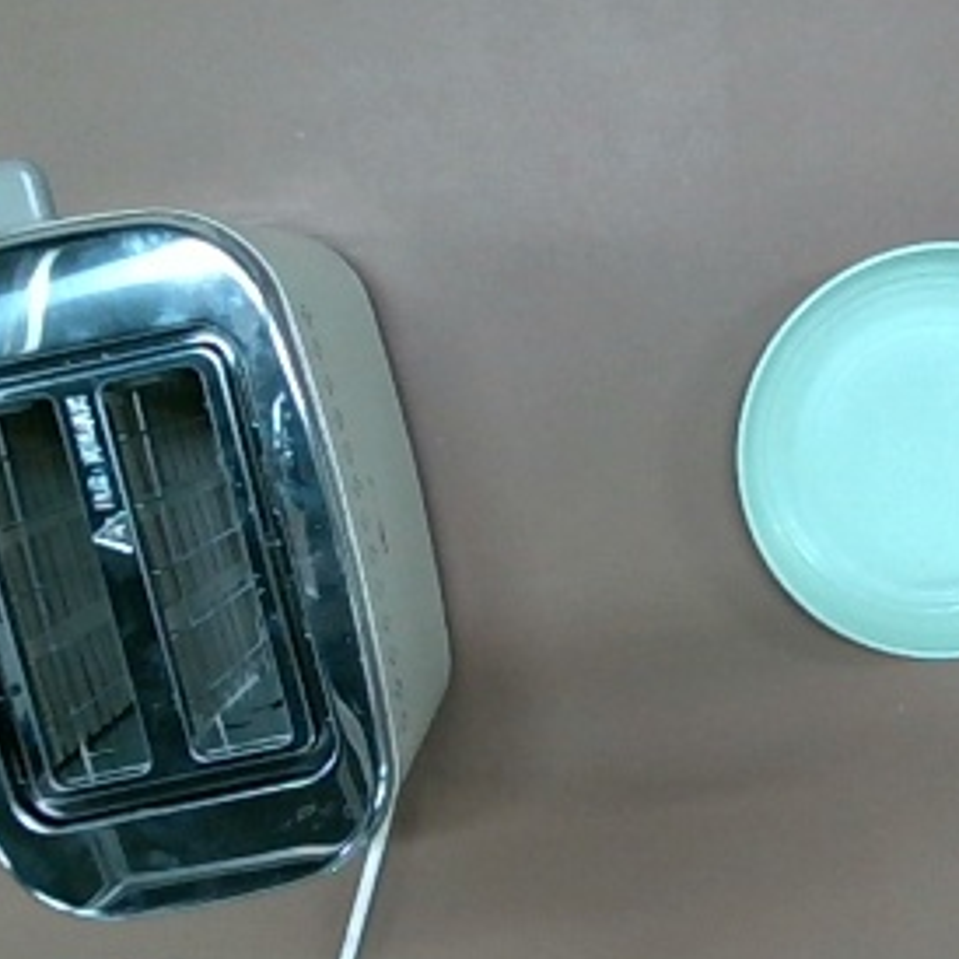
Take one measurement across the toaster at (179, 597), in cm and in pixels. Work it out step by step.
Physical span ≈ 24.5 cm
Endpoints: (85, 219), (253, 891)
Apparent span = sqrt((253 - 85)^2 + (891 - 219)^2) = 693 px
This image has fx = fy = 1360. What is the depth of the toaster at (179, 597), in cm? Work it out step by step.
Distance = focal length * physical span / apparent span = 1360 * 24.5 / 693 = 48.1 cm
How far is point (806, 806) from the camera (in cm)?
68.8
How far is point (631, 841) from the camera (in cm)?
68.7
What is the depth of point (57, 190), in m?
0.632
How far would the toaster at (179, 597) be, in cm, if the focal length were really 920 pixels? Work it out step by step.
Distance = focal length * physical span / apparent span = 920 * 24.5 / 693 = 32.5 cm
